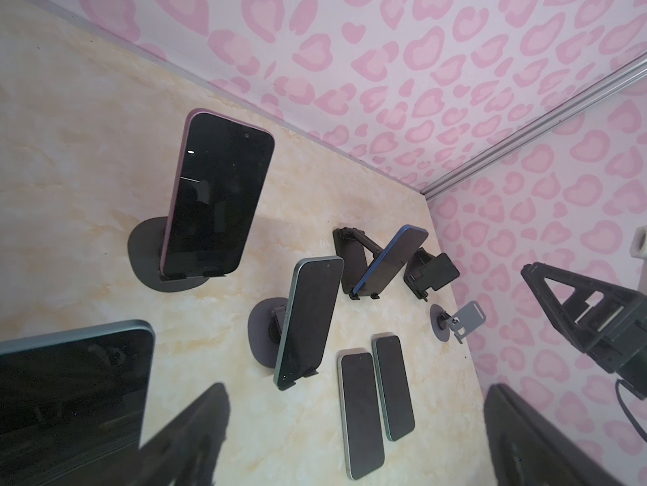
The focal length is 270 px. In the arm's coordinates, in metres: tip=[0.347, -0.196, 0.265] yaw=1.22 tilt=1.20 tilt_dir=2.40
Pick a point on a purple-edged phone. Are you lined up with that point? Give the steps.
Purple-edged phone: pixel (227, 147)
Going straight down, the gripper lands at: (154, 421)
Offset right in the image ≈ -0.043 m (measured parallel to the ground, though from here the point appears right of the landing spot)
Offset up in the image ≈ 0.174 m
Image right, in the arm's axes = (cos(yaw), sin(yaw)) = (cos(1.22), sin(1.22)) = (0.344, 0.939)
Image up, in the arm's axes = (-sin(yaw), cos(yaw)) = (-0.939, 0.344)
Move = offset right * image right + offset up * image up = -0.043 * (0.344, 0.939) + 0.174 * (-0.939, 0.344) = (-0.178, 0.019) m
Target = tip + move = (0.347, -0.196) + (-0.178, 0.019) = (0.169, -0.177) m
Length of the move = sqrt((-0.178)^2 + 0.019^2) = 0.179 m
Lined up (within 0.02 m)? 0.179 >= 0.02, so no
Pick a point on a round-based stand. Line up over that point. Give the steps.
Round-based stand: pixel (262, 329)
Going straight down, the gripper lands at: (154, 421)
Offset right in the image ≈ 0.086 m
Offset up in the image ≈ 0.096 m
Image right, in the arm's axes = (cos(yaw), sin(yaw)) = (cos(1.22), sin(1.22)) = (0.344, 0.939)
Image up, in the arm's axes = (-sin(yaw), cos(yaw)) = (-0.939, 0.344)
Move = offset right * image right + offset up * image up = 0.086 * (0.344, 0.939) + 0.096 * (-0.939, 0.344) = (-0.061, 0.114) m
Target = tip + move = (0.347, -0.196) + (-0.061, 0.114) = (0.286, -0.082) m
Length of the move = sqrt((-0.061)^2 + 0.114^2) = 0.129 m
Already lined up (within 0.02 m)? 0.129 >= 0.02, so no
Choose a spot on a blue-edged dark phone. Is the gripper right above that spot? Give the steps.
Blue-edged dark phone: pixel (411, 236)
Going straight down, the gripper lands at: (154, 421)
Offset right in the image ≈ 0.228 m
Offset up in the image ≈ 0.224 m
Image right, in the arm's axes = (cos(yaw), sin(yaw)) = (cos(1.22), sin(1.22)) = (0.344, 0.939)
Image up, in the arm's axes = (-sin(yaw), cos(yaw)) = (-0.939, 0.344)
Move = offset right * image right + offset up * image up = 0.228 * (0.344, 0.939) + 0.224 * (-0.939, 0.344) = (-0.132, 0.291) m
Target = tip + move = (0.347, -0.196) + (-0.132, 0.291) = (0.215, 0.095) m
Length of the move = sqrt((-0.132)^2 + 0.291^2) = 0.320 m
Lined up (within 0.02 m)? 0.320 >= 0.02, so no
